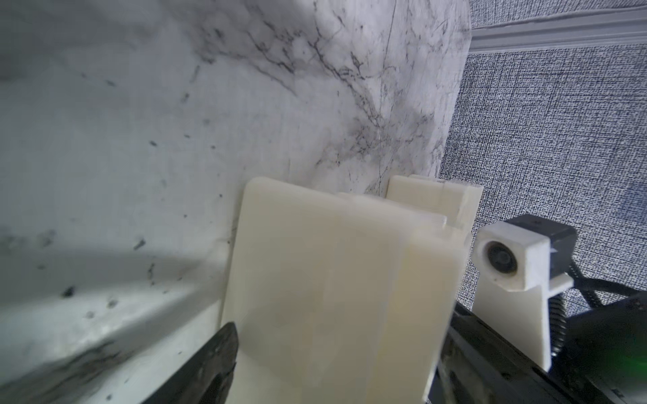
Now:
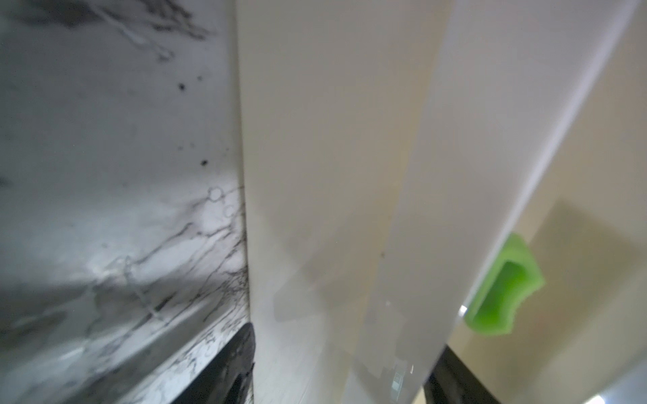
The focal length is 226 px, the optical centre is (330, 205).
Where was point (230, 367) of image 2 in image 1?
on the gripper
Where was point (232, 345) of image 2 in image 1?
on the gripper
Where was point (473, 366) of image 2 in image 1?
out of view
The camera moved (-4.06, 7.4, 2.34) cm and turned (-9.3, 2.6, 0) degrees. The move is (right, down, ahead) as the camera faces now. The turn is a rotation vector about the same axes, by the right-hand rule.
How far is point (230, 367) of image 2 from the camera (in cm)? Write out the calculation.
Match in image 1: it moves with the camera, so can't triangulate
Depth by eye ~ 7.5 cm
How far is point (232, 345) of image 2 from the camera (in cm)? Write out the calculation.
Match in image 1: it moves with the camera, so can't triangulate
Depth by eye ~ 8.0 cm
